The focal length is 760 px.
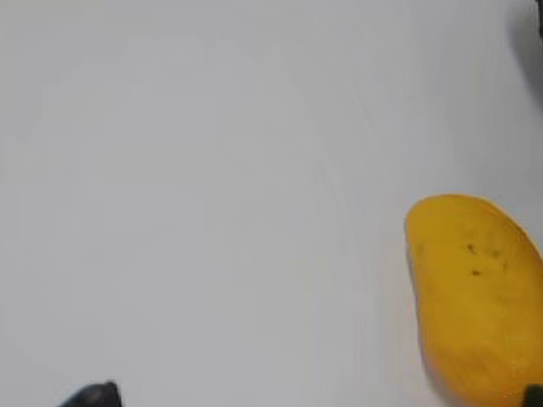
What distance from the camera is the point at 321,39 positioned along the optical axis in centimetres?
51.0

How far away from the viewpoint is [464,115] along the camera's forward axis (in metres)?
0.46

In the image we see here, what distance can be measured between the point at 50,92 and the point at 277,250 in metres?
0.19

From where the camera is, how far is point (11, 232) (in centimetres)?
40.9

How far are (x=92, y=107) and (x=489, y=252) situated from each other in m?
0.26

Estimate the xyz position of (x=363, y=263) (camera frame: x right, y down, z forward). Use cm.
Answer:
(4.7, 3.1, 39.0)

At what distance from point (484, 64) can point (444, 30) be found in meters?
0.04

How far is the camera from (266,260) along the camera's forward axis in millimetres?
393

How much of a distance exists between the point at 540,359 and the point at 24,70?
35.7 cm

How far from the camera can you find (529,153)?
439mm

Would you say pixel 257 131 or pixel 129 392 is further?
pixel 257 131

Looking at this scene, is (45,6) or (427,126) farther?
(45,6)

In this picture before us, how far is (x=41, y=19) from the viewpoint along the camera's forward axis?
52.9 cm

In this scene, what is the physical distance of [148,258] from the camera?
0.40 metres

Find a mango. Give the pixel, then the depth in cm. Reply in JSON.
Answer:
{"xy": [486, 300], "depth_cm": 31.7}

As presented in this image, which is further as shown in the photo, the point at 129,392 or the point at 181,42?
the point at 181,42

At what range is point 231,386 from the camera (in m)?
0.35

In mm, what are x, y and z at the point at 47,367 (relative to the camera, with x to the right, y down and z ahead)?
(-103, 76, 356)
